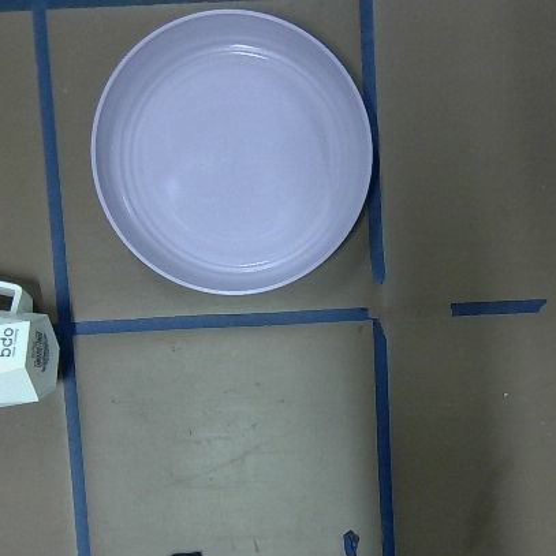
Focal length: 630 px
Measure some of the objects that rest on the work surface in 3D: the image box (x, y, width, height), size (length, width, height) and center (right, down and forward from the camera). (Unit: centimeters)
- white plate: [92, 10, 281, 285], [19.6, 19.3, 2.1], [-3.1, -8.8, 48.1] cm

